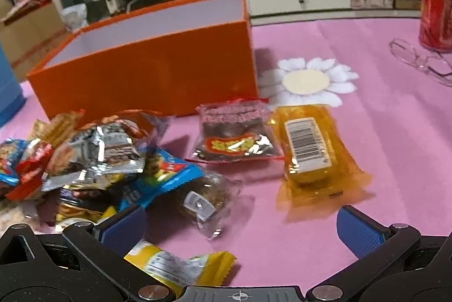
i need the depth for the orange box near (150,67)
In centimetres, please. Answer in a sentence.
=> From the viewpoint of this photo, the orange box near (150,67) is 30.3 centimetres away.
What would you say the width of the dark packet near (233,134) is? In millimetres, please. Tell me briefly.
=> The dark packet near (233,134) is roughly 64 millimetres across.
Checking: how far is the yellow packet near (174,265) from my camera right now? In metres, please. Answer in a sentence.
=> The yellow packet near (174,265) is at a depth of 0.168 metres.
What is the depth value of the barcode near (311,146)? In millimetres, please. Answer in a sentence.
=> Relative to the camera, the barcode near (311,146) sits at a depth of 228 millimetres.
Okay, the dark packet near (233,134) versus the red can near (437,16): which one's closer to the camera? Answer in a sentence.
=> Of the dark packet near (233,134) and the red can near (437,16), the camera is closer to the dark packet.
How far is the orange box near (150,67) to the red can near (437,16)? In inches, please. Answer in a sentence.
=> Taking depth into account, the orange box near (150,67) and the red can near (437,16) are 16.8 inches apart.
